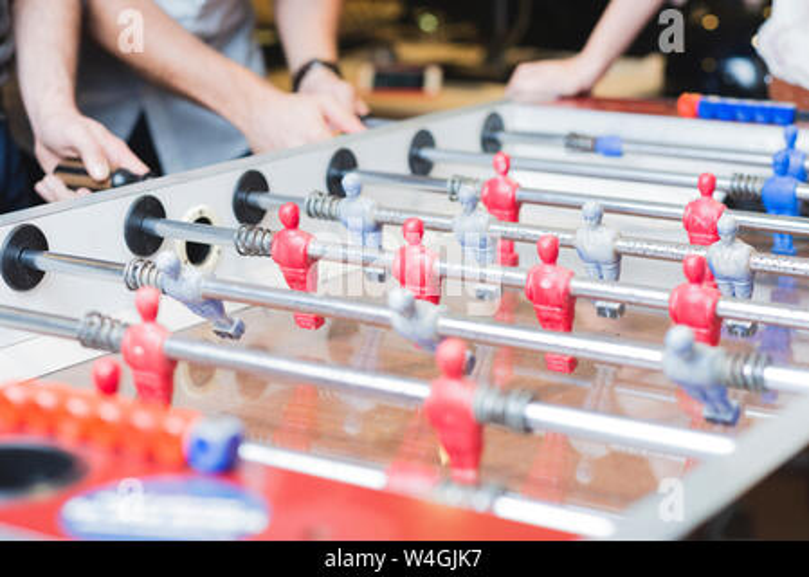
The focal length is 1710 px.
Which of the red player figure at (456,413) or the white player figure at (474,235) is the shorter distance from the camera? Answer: The red player figure
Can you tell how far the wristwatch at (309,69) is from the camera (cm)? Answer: ~248.2 centimeters
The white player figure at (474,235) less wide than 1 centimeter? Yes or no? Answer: No
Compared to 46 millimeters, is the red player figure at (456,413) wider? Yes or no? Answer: No
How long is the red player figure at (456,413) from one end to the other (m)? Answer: ~0.102 meters
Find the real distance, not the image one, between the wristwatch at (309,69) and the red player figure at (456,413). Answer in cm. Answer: ~134.7 centimeters
